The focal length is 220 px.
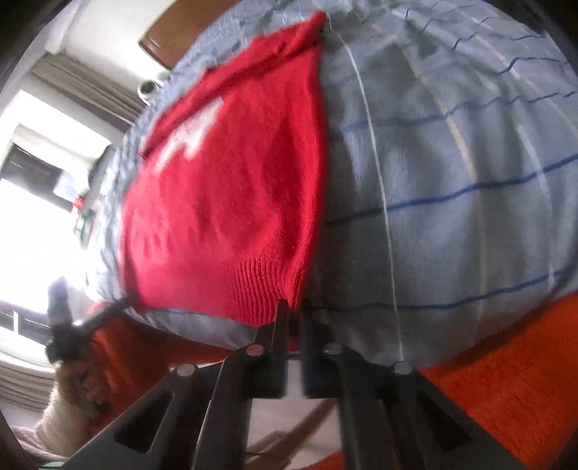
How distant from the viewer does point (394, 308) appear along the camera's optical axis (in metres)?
0.102

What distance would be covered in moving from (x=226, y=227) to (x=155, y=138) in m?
0.335

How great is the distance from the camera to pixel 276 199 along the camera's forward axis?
134mm

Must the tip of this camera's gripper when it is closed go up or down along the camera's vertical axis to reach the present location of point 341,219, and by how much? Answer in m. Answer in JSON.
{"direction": "up", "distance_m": 0.052}

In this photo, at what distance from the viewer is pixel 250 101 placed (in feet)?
0.586

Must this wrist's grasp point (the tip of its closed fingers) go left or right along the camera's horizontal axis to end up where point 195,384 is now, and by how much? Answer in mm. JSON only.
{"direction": "left", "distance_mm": 33}

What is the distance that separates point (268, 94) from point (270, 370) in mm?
209

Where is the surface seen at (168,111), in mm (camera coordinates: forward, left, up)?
(373, 275, 307)

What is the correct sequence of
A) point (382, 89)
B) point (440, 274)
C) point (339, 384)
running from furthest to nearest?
1. point (382, 89)
2. point (440, 274)
3. point (339, 384)

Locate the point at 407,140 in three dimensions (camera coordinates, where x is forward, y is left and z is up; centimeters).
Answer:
(9.8, -6.3, 5.8)

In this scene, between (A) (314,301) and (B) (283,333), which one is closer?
(B) (283,333)

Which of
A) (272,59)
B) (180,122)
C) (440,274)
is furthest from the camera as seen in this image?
(180,122)

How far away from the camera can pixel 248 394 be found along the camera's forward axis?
0.060 metres

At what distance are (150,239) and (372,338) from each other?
245 millimetres

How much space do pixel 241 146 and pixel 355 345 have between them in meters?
0.165

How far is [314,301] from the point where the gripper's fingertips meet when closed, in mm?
14

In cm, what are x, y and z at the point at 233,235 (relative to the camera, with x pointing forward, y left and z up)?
(15.1, 4.0, 0.9)

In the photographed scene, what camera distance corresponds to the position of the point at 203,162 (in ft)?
0.607

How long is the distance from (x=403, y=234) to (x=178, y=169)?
22.7cm

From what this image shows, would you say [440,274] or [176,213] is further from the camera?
[176,213]

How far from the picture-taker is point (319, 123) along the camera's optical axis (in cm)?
12.6

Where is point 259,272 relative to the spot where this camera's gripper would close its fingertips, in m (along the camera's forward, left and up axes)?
(0.005, 0.020, 0.022)

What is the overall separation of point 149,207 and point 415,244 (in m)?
0.285

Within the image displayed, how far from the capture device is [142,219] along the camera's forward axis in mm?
247

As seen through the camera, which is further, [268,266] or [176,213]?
[176,213]

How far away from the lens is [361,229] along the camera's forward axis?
109mm

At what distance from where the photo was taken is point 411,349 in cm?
10.2
